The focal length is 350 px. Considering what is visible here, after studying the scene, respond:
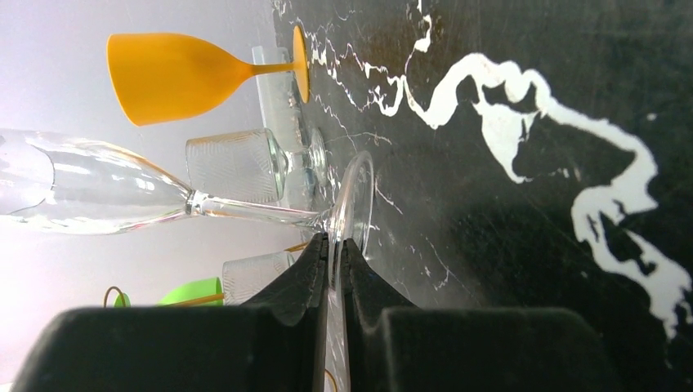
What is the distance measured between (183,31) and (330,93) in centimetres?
47.8

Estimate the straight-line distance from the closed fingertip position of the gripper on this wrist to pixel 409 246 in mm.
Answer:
32

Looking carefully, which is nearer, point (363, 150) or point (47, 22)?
point (363, 150)

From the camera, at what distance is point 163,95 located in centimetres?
31.0

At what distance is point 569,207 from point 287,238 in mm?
822

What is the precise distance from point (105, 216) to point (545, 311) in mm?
195

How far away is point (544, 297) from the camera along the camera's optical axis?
7.5 centimetres

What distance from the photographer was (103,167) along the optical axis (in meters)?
0.172

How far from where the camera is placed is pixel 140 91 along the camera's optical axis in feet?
0.988

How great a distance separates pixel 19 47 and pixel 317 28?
0.587 m

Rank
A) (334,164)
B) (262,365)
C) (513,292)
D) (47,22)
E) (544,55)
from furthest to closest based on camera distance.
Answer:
(47,22)
(334,164)
(513,292)
(544,55)
(262,365)

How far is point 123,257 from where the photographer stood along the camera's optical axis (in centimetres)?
79.1

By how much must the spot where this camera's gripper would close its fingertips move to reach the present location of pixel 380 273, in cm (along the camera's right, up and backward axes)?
(2.5, -2.5, -5.3)

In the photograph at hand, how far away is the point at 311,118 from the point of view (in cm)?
35.8

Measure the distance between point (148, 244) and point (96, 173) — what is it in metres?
0.701

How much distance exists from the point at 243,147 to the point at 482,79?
0.245 meters

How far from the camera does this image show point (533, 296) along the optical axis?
0.078 m

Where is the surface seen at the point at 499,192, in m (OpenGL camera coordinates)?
(0.038, 0.002, -0.083)

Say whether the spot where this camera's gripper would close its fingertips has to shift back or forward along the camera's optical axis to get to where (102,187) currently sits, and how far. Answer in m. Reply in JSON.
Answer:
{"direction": "forward", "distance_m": 0.021}

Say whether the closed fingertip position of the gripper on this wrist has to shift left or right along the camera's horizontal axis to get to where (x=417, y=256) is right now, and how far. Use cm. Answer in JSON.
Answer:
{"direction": "right", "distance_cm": 3.3}

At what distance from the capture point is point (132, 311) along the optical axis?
0.034 metres

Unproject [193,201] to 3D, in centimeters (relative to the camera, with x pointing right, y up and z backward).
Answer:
(-7.3, -0.1, -17.4)

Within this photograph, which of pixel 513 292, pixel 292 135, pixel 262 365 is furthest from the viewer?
pixel 292 135

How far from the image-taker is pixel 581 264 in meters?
0.064

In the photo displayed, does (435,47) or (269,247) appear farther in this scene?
(269,247)

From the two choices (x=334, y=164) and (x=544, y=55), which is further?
(x=334, y=164)

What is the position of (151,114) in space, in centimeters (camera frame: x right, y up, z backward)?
(-17.2, 7.8, -32.1)
